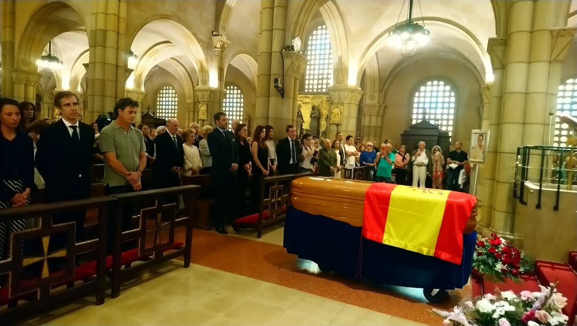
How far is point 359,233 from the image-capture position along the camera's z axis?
133 inches

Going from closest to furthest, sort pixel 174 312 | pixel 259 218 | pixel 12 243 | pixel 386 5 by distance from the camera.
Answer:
pixel 12 243 → pixel 174 312 → pixel 259 218 → pixel 386 5

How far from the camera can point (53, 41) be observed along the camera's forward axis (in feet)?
54.6

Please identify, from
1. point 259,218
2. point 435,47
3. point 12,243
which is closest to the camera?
point 12,243

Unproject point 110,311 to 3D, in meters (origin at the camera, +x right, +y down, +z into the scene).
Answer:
(-1.40, 1.17, 2.67)

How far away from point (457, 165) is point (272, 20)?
590cm

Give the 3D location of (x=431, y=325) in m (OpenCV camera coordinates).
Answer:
(1.16, 1.30, 2.73)

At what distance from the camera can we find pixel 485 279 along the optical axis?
12.5 ft

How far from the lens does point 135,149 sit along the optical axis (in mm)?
3529

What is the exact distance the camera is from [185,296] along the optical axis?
118 inches

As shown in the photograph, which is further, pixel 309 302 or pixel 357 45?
pixel 357 45

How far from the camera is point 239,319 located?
263 cm

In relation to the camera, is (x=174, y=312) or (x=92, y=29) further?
(x=92, y=29)

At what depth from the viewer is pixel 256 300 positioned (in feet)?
9.80

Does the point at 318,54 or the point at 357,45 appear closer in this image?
the point at 357,45

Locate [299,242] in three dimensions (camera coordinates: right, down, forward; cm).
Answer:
(13, 88, 378)

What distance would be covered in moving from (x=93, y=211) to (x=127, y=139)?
264 cm

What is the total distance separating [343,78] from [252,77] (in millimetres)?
9347

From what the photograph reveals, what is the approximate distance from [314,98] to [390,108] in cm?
421

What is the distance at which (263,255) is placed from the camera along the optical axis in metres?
4.20

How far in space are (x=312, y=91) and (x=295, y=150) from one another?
13594mm

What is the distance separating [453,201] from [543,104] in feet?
10.5

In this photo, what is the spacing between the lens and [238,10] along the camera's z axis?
14.3 m
